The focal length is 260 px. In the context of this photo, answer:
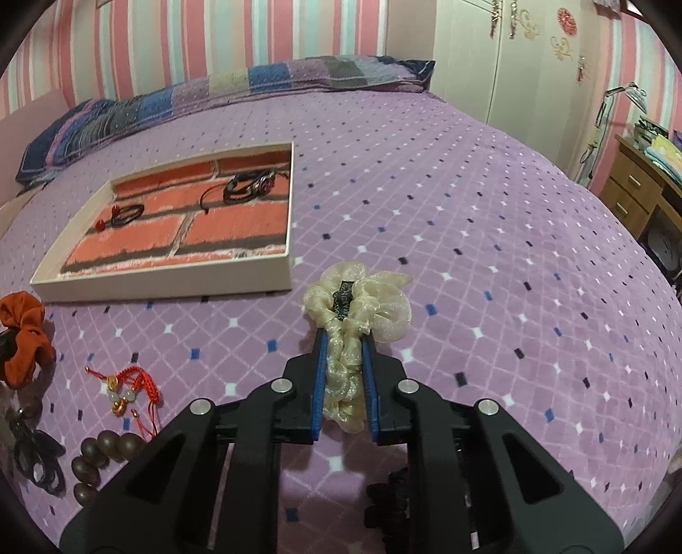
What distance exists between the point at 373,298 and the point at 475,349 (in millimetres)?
86

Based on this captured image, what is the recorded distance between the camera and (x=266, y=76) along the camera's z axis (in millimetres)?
796

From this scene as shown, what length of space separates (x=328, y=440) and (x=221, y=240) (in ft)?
0.64

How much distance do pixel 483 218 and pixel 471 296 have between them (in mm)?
127

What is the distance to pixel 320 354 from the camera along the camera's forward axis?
0.309 ft

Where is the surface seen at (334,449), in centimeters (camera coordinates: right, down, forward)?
(-0.3, 8.9, 10.9)

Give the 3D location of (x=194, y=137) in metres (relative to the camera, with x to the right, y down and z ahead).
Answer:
(-0.344, -0.316, 0.493)

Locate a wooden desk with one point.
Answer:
[640,183]

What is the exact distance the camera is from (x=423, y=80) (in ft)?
3.04

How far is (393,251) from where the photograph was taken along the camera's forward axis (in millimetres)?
215

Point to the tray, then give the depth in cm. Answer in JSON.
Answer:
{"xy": [171, 286], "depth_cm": 16.9}

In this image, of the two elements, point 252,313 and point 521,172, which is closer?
point 252,313

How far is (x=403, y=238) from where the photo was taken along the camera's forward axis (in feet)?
0.75

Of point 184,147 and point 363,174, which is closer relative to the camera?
point 363,174

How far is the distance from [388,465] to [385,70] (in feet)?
4.37

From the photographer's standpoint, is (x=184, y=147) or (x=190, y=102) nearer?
(x=184, y=147)

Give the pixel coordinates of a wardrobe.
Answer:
(503,64)

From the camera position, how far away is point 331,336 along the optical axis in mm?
108

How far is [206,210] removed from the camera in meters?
0.26

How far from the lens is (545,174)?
0.40 metres

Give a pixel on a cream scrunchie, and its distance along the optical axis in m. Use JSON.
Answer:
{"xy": [362, 303], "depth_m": 0.111}
